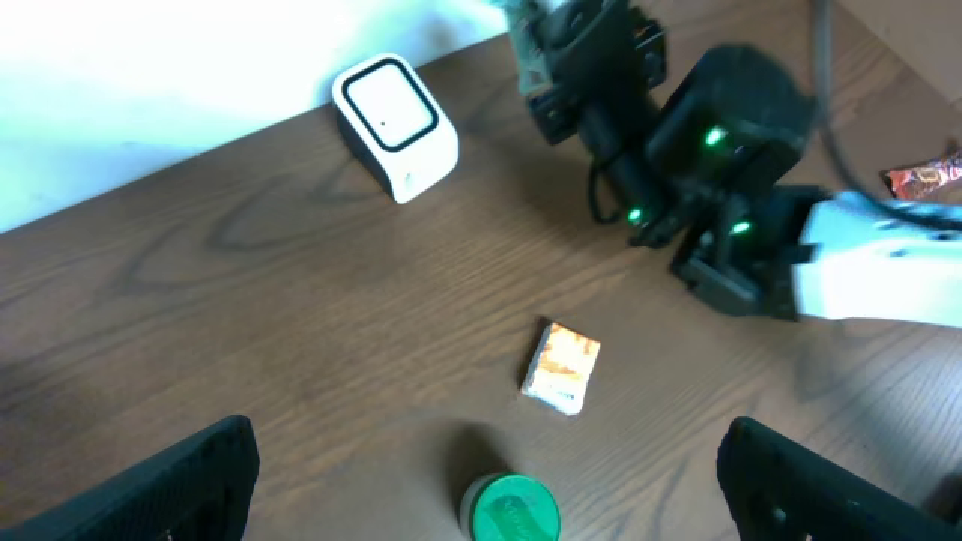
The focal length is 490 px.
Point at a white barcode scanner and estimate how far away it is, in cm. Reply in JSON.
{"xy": [396, 128], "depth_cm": 48.0}
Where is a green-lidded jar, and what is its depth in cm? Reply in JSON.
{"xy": [508, 505], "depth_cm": 35.8}
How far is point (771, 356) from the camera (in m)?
0.53
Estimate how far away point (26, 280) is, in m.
0.44
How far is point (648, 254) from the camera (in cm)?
55.6
